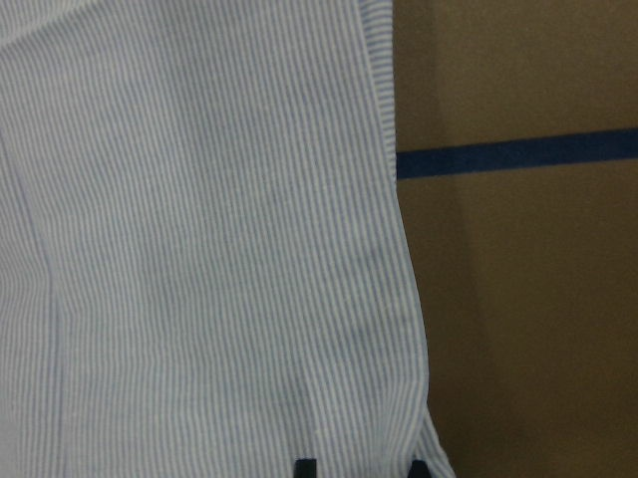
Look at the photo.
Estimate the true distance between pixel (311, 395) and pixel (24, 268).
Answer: Approx. 14.0 centimeters.
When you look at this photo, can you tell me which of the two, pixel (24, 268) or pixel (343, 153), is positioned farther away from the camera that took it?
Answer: Pixel (24, 268).
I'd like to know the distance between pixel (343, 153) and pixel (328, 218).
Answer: Approx. 2.4 centimeters.
